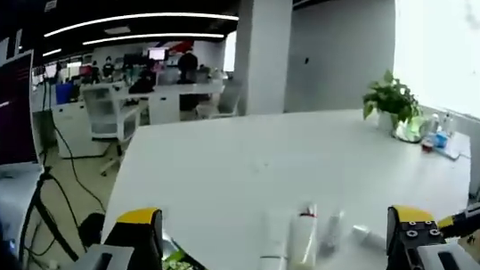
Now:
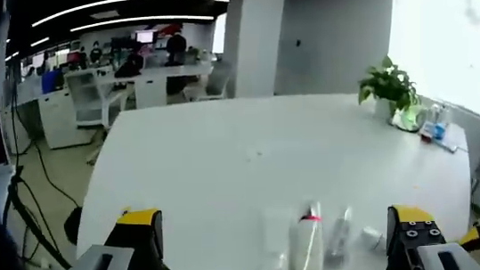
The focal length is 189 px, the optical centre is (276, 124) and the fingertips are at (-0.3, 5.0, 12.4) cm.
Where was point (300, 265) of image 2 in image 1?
[297, 251]
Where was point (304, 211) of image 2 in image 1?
[302, 210]
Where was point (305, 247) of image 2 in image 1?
[302, 237]
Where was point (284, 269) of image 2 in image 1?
[284, 254]
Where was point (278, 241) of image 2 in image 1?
[279, 233]
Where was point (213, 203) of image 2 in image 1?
[224, 204]
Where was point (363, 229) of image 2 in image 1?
[355, 226]
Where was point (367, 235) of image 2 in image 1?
[358, 231]
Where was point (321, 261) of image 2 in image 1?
[316, 249]
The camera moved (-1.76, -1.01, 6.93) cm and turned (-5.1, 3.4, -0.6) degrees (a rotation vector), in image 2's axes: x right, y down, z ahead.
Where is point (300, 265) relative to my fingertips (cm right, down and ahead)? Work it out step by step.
Match in image 1: (297, 251)
Lens distortion: too large to triangulate
Estimated depth ≈ 19.3 cm
Right of the camera ≈ 3.1 cm
Down from the camera ≈ 18.2 cm
Offset = (right, down, depth) - fingertips = (3.1, 18.2, 19.3) - (-0.3, 5.0, 12.4) = (3.4, 13.2, 6.9) cm
Would closing now pinch that exact spot? no
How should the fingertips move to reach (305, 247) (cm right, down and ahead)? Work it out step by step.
Match in image 1: (302, 237)
Lens distortion: too large to triangulate
Estimated depth ≈ 22.2 cm
Right of the camera ≈ 4.0 cm
Down from the camera ≈ 17.1 cm
Offset = (right, down, depth) - fingertips = (4.0, 17.1, 22.2) - (-0.3, 5.0, 12.4) = (4.3, 12.1, 9.8) cm
Would closing now pinch that exact spot? no
